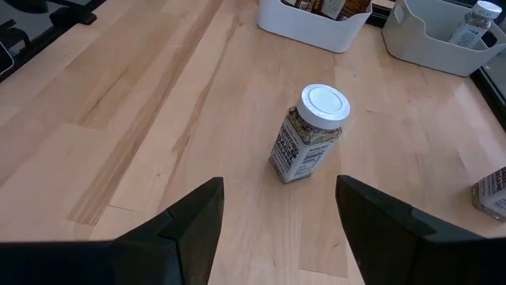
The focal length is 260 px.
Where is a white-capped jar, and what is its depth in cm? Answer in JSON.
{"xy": [310, 131], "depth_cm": 22.5}
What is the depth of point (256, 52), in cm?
43.4
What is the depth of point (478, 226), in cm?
30.0
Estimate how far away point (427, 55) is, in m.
0.490
